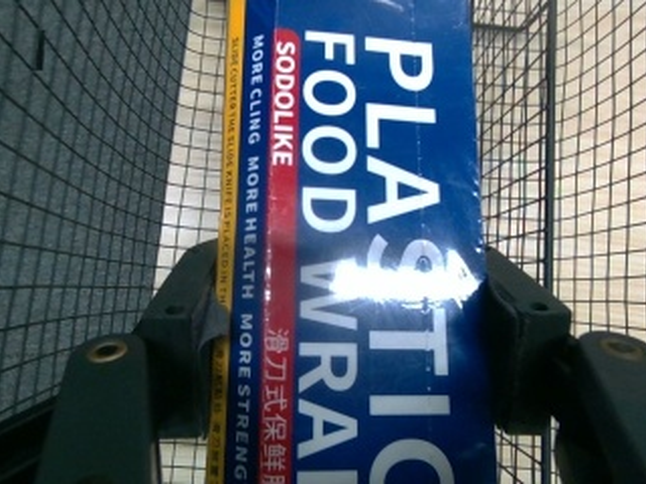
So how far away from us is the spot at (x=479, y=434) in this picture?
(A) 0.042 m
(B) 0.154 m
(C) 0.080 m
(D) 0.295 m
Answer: C
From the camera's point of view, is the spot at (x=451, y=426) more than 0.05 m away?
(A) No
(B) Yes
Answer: B
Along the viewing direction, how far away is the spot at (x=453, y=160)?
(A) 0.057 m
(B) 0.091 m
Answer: B
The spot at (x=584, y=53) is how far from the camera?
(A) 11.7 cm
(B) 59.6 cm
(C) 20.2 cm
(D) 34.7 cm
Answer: D
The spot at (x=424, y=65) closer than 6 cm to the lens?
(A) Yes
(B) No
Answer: B
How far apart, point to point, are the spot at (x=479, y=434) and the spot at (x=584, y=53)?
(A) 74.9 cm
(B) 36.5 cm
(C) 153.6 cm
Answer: B
